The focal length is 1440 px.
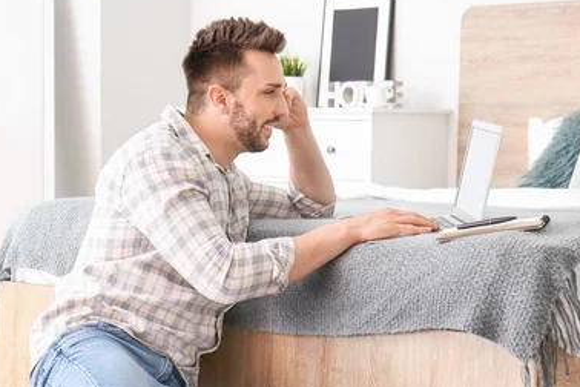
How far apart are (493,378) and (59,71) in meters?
3.62

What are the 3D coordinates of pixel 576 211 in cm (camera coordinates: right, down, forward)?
(68, 4, 342)

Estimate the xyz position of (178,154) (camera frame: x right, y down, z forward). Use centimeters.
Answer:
(-21, -7, 269)

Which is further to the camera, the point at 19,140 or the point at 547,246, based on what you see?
the point at 19,140

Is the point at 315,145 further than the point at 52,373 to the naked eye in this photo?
Yes

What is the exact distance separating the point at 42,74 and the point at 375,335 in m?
3.13

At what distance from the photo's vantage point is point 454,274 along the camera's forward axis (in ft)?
8.33

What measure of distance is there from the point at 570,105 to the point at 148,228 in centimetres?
249

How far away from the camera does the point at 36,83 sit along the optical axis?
5528 millimetres

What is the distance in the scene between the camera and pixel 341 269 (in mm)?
2721

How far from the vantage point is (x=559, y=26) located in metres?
4.82

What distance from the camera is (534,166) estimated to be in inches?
169

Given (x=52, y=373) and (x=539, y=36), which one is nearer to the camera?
(x=52, y=373)

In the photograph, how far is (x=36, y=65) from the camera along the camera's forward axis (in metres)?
5.53

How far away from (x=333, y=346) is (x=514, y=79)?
93.2 inches

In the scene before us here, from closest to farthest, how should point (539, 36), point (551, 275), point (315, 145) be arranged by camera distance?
1. point (551, 275)
2. point (315, 145)
3. point (539, 36)

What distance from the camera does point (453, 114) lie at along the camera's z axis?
16.9 feet

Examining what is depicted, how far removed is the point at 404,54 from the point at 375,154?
21.3 inches

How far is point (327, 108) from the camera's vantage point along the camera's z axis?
16.9 ft

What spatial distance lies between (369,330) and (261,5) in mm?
3221

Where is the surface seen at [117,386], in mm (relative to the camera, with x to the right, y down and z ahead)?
(-294, 328, 2439)

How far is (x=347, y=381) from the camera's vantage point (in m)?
2.76

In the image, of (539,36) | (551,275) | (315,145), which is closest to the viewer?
(551,275)
